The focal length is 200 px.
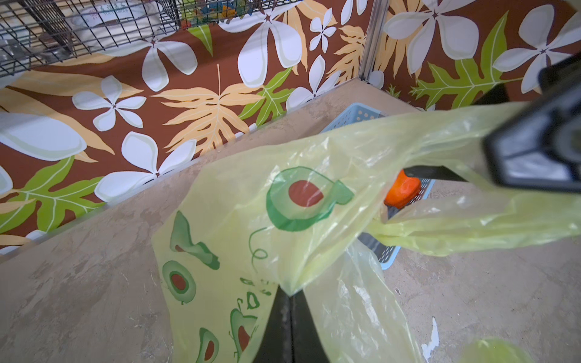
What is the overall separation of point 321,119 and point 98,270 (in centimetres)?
56.4

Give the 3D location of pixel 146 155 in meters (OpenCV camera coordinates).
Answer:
(-0.316, -0.051, 0.449)

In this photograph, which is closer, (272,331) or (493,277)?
(272,331)

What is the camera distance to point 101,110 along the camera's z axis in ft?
1.169

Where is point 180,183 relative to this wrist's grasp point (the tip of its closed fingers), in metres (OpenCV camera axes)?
(-0.244, -0.042, 0.360)

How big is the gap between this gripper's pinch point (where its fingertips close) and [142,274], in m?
0.366

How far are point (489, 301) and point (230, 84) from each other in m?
0.603

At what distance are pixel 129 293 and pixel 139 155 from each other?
258 millimetres

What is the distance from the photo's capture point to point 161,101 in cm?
40.6

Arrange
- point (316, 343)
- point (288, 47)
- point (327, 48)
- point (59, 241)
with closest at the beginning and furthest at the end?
1. point (316, 343)
2. point (59, 241)
3. point (288, 47)
4. point (327, 48)

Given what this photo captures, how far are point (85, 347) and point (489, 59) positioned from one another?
36.15 inches

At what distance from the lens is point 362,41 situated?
66.1 centimetres

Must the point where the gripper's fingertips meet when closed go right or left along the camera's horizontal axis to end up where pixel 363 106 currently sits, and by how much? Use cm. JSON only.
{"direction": "right", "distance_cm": 16.8}

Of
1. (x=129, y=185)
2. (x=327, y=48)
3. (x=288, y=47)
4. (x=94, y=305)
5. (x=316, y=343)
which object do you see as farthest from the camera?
(x=327, y=48)

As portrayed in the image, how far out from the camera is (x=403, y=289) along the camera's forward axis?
31.9 cm

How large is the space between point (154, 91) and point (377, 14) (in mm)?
642

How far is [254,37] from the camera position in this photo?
44.2 centimetres

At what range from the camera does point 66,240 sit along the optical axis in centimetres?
38.4

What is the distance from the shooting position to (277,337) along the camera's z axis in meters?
0.063

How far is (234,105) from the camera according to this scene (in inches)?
20.07

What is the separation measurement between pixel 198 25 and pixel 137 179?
36.9 cm

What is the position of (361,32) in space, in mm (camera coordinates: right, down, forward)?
(225, -429, 634)

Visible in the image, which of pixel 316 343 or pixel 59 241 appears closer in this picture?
pixel 316 343

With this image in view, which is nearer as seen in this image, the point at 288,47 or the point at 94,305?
the point at 94,305

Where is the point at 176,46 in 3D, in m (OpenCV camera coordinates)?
(-0.204, -0.226, 0.368)

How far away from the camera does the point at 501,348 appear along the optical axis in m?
0.274

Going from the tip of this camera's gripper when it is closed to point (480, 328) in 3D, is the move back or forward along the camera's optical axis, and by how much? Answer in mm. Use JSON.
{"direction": "forward", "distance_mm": 192}
